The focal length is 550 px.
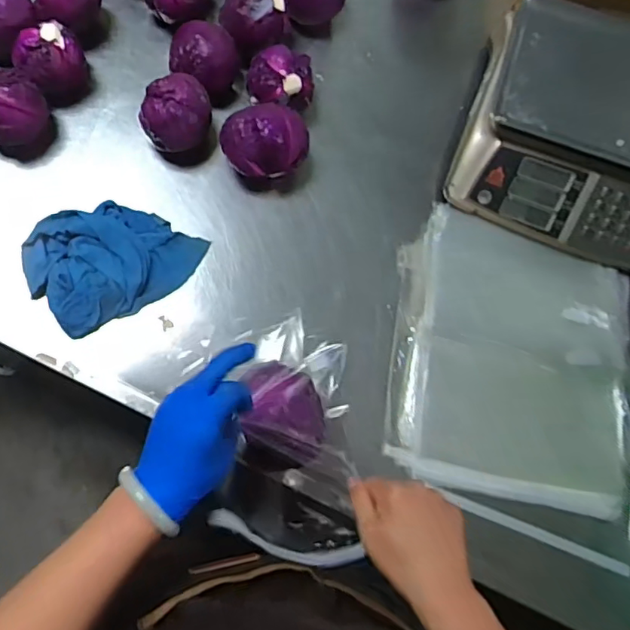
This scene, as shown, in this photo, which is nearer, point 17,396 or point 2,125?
point 2,125

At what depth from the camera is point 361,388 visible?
28.56 inches

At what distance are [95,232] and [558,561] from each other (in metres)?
0.700

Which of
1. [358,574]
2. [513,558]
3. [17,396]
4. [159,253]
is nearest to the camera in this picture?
[358,574]

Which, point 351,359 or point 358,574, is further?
point 351,359

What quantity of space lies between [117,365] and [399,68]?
582mm

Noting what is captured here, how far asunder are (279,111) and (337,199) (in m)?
0.156

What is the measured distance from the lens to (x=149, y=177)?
74.0 centimetres

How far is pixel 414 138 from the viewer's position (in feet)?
2.588

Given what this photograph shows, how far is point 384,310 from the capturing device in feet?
2.439

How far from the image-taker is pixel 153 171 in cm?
74.0

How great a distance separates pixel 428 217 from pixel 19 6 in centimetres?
64.3

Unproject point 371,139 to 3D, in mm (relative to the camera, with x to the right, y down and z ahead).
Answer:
(78, -258, 788)

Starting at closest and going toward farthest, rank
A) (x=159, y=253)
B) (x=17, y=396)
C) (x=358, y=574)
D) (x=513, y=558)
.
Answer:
(x=358, y=574) < (x=159, y=253) < (x=513, y=558) < (x=17, y=396)

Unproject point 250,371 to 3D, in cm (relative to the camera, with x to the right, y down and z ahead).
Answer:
(-8.0, 6.0, 65.0)

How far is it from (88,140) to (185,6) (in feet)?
0.804

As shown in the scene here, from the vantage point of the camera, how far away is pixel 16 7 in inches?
25.39

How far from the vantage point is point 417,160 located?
785mm

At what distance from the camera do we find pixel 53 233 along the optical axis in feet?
2.177

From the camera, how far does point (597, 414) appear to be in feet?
2.361

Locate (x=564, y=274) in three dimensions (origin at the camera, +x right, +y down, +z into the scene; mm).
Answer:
(287, -58, 723)

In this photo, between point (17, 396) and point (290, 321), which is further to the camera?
point (17, 396)

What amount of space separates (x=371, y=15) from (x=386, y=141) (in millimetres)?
196
